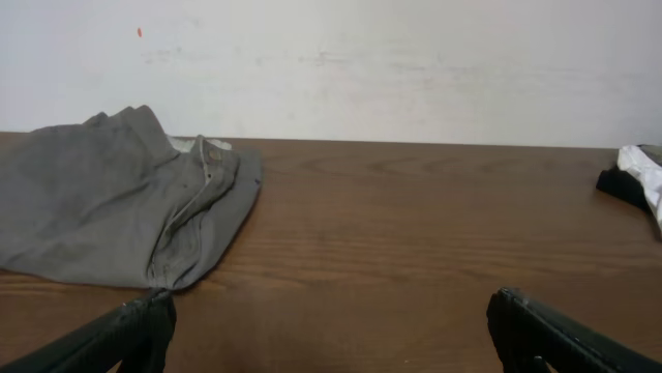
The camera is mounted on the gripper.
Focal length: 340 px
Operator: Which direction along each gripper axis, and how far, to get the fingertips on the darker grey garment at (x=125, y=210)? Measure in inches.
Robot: 8.0 inches to the left, 3.7 inches down, 8.3 inches forward
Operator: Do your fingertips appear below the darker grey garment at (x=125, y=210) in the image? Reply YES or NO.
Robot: YES
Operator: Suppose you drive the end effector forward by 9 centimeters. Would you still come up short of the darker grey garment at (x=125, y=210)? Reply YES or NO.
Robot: YES
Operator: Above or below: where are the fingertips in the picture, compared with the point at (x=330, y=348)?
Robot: above
